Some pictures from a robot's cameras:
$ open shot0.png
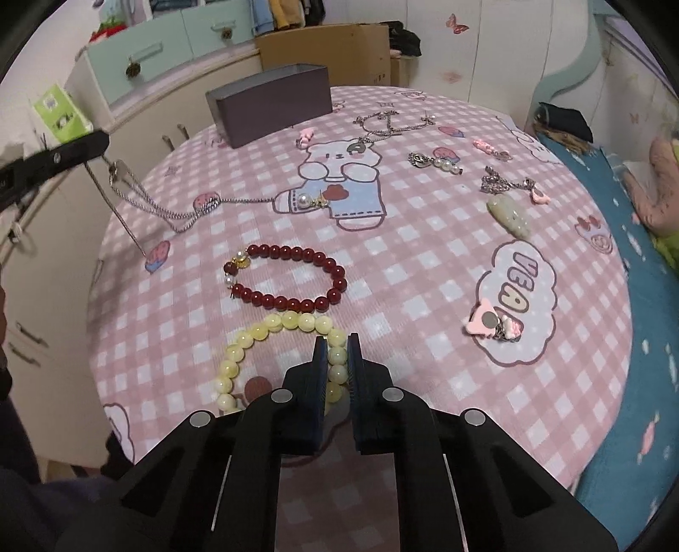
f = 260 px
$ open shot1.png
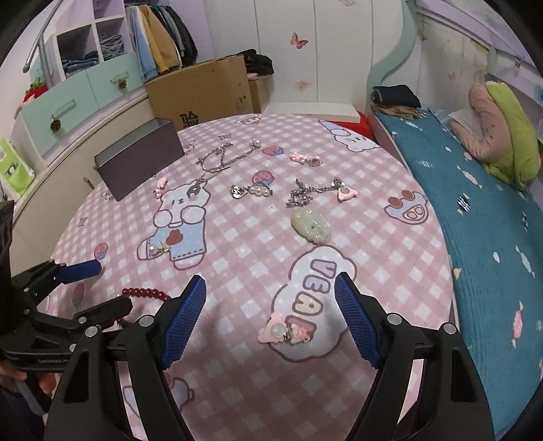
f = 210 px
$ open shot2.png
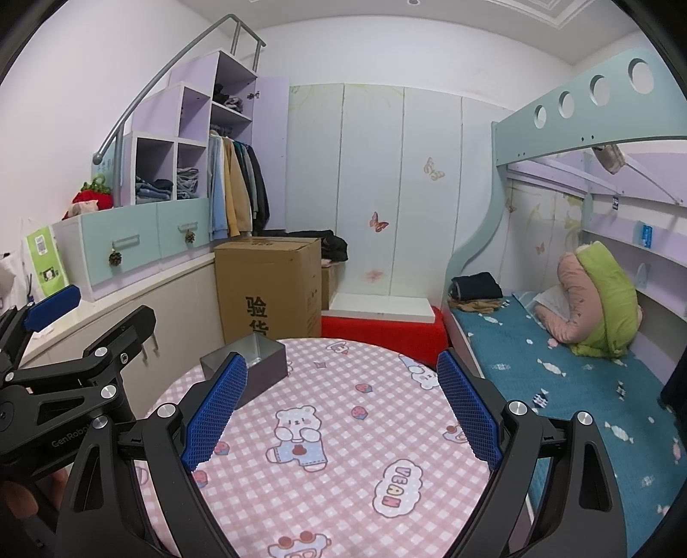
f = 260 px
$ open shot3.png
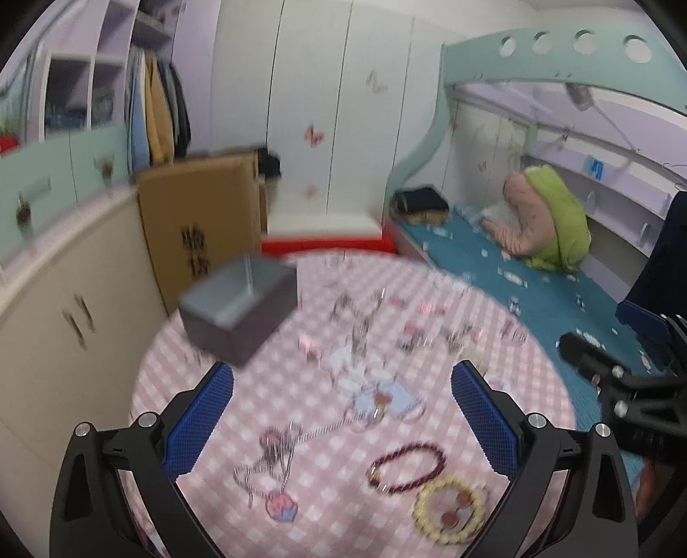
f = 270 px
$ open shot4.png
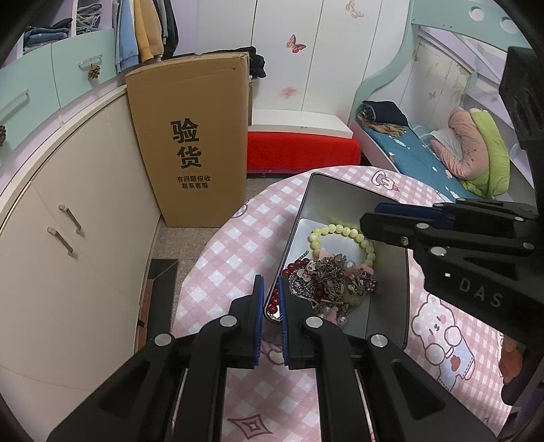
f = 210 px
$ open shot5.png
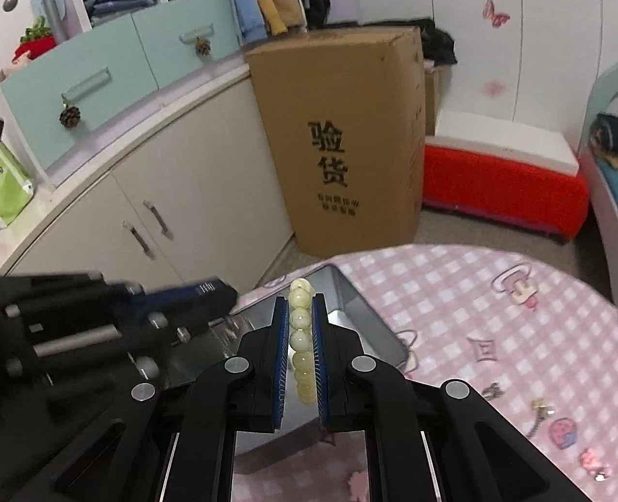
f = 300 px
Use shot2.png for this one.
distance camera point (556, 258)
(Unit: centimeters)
149.3
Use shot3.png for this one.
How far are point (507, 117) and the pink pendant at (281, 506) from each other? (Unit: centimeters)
232.4
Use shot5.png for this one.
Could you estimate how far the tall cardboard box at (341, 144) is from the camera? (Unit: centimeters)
80.8
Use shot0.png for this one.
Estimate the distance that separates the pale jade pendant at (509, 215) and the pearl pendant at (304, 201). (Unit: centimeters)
16.0
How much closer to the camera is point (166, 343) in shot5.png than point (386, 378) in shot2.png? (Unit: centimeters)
39.3
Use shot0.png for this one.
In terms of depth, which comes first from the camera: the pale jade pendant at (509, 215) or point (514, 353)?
point (514, 353)
